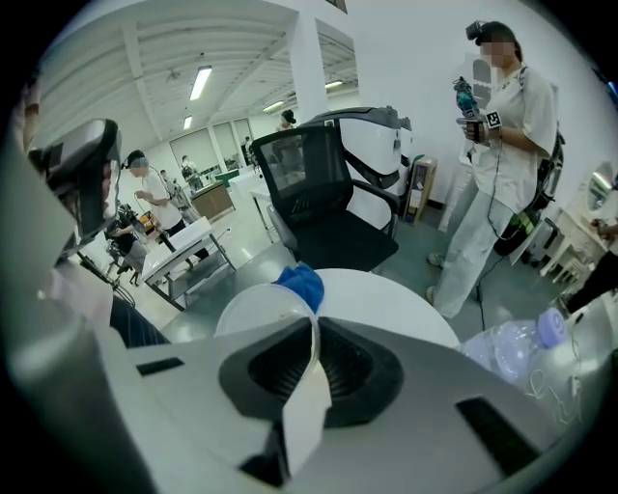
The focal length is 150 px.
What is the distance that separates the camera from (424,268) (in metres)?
1.008

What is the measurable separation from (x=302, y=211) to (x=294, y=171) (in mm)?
219

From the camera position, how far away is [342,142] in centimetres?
73.9

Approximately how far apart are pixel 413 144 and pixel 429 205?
0.849 metres

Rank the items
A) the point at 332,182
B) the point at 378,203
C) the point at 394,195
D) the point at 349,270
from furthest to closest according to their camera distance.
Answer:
1. the point at 378,203
2. the point at 332,182
3. the point at 394,195
4. the point at 349,270

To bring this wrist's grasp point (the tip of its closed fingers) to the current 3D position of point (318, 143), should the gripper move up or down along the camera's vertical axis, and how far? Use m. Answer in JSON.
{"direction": "up", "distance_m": 0.613}

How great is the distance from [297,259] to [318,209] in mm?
411

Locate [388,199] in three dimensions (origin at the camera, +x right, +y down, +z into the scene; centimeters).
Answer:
(34.5, -21.5, 62.1)

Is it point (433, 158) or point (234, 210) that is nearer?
point (433, 158)

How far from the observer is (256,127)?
4.339 meters

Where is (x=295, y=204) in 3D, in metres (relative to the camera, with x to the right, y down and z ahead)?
(-0.100, -0.215, 0.738)

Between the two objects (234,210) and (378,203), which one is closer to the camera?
(378,203)

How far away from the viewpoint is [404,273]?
1012 mm

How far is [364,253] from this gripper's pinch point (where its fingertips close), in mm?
607

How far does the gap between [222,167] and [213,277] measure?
529.6cm

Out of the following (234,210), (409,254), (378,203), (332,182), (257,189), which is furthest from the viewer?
(234,210)

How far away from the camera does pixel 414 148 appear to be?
1.360 metres

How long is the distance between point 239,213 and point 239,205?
501mm

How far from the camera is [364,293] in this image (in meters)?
0.282

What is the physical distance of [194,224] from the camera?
3.469ft

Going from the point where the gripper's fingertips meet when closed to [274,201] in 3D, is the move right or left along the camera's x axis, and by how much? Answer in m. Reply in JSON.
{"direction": "left", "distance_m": 0.188}

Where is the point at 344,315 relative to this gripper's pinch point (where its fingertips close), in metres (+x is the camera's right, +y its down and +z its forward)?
(0.062, 0.080, 0.147)

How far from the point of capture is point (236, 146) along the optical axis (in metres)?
4.515

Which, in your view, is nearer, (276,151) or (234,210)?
(276,151)

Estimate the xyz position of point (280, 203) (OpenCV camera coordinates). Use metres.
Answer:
(-0.170, -0.207, 0.687)

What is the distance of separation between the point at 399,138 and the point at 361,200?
0.508 m

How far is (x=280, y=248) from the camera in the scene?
4.920 ft
